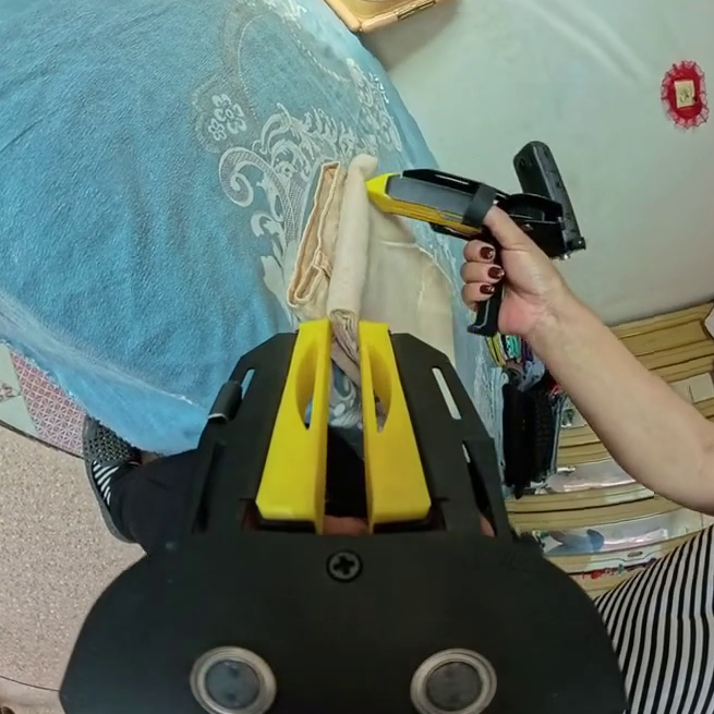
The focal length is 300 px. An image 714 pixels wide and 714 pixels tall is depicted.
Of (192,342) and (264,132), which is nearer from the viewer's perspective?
(192,342)

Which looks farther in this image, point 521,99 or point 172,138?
point 521,99

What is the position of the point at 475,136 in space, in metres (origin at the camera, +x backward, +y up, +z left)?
(-1.182, 1.058, -0.593)

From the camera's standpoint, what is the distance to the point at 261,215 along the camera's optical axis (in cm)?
31.2

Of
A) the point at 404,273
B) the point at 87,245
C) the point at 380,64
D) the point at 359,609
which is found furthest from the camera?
the point at 380,64

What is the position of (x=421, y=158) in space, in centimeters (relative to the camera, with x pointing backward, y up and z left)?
(-99.4, 74.8, -25.2)

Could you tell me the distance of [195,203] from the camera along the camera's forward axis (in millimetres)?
234

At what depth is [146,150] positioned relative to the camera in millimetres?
193

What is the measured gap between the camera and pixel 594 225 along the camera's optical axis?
1413 mm

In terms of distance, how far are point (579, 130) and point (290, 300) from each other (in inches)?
65.68

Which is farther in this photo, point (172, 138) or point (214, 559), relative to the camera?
point (172, 138)

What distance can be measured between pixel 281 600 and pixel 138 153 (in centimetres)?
31.8

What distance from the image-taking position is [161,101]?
19.9cm

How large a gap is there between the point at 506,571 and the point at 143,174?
324 mm

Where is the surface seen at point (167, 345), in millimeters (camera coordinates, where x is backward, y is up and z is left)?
(-227, 8, 160)

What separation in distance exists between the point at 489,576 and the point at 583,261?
2328 mm

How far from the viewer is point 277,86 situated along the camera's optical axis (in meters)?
0.366

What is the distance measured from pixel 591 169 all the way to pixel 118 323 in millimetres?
1951

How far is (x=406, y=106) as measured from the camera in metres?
1.115

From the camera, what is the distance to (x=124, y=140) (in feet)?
0.572

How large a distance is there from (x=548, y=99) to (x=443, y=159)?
24.61 inches

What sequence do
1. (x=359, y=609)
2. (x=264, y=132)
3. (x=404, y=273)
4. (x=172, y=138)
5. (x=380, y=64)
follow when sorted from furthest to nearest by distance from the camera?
(x=380, y=64), (x=404, y=273), (x=264, y=132), (x=172, y=138), (x=359, y=609)

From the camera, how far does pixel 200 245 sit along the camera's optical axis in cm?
23.4
